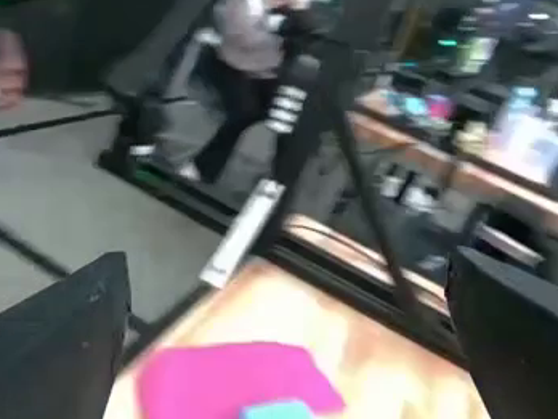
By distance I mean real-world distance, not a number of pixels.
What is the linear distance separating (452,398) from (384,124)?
48.58 inches

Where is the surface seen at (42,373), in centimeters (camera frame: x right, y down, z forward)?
(-3.1, 2.1, 6.7)

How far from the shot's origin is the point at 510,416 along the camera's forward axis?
0.296ft

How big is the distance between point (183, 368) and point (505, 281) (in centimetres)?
43.1

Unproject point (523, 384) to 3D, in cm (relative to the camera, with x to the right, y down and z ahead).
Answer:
(3.9, 2.8, 8.7)

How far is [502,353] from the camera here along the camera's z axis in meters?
0.092

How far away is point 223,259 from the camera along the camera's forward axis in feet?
2.068

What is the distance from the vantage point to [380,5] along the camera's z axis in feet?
1.889

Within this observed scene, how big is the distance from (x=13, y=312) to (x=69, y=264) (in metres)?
1.949

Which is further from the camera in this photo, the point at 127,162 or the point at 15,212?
the point at 15,212

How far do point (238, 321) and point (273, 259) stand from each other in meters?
0.149

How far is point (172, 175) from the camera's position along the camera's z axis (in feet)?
2.536

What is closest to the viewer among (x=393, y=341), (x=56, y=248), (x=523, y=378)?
(x=523, y=378)

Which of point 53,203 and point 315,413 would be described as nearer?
point 315,413

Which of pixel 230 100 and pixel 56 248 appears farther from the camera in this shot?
pixel 230 100

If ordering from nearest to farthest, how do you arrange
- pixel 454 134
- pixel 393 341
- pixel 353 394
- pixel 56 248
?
pixel 353 394
pixel 393 341
pixel 454 134
pixel 56 248

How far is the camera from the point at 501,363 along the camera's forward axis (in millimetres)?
93

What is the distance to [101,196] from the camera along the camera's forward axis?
2377 millimetres

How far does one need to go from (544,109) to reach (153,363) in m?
1.977

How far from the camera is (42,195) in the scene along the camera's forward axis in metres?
2.208

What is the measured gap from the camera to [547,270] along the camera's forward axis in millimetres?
322

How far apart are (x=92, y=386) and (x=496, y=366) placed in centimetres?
6.9

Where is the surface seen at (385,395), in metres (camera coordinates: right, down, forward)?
(0.110, 0.194, 0.558)
